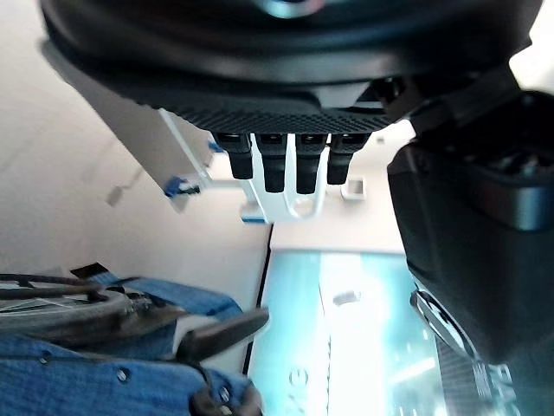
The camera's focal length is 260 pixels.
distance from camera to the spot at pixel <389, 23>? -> 4.3 centimeters
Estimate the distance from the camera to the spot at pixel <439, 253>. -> 7.2 centimeters
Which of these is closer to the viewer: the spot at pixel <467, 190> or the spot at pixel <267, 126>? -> the spot at pixel <467, 190>
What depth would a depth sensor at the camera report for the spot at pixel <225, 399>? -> 28.2 centimeters
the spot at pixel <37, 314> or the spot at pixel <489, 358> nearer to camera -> the spot at pixel <489, 358>
